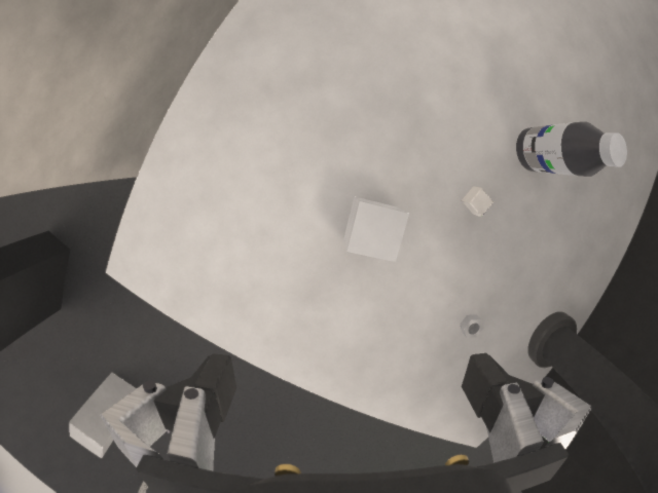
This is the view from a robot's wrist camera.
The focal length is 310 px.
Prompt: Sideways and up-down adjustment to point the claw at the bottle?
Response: Roughly 21.3 cm to the right and 10.3 cm up.

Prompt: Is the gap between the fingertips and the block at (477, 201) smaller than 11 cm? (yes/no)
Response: no

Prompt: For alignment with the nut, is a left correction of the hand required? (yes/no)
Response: no

